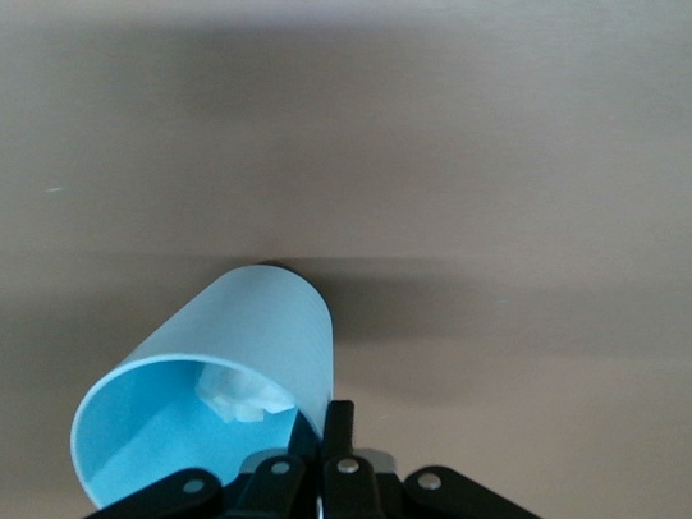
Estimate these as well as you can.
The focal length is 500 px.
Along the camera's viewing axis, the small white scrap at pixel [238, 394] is 8.1 inches out.
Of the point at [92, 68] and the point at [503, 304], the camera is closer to the point at [92, 68].
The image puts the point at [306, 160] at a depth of 7.3 inches.
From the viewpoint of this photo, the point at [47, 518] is 11.7 inches away.
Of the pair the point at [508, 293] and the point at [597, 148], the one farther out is the point at [508, 293].
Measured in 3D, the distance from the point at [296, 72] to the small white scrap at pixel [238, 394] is 5.0 inches.
